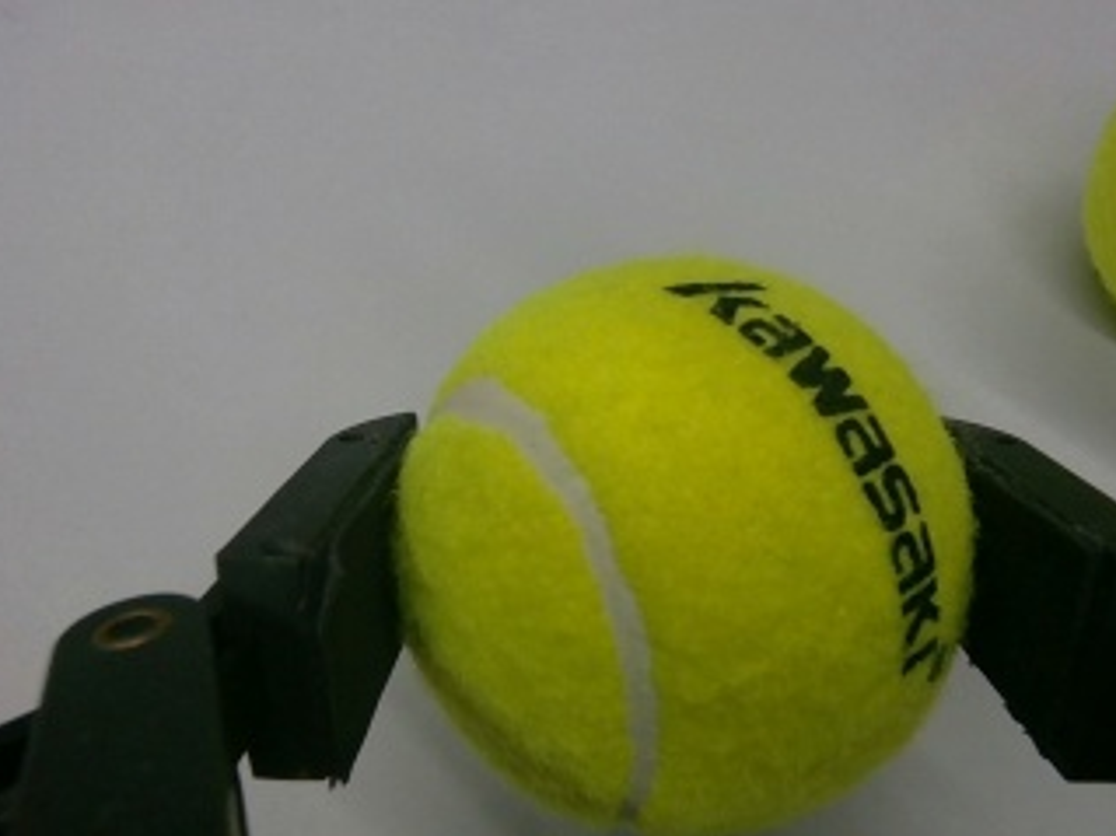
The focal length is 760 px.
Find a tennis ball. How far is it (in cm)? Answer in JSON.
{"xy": [683, 501], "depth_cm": 5.3}
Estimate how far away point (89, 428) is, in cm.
15.4
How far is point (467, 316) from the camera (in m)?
0.163
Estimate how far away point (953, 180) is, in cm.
17.6
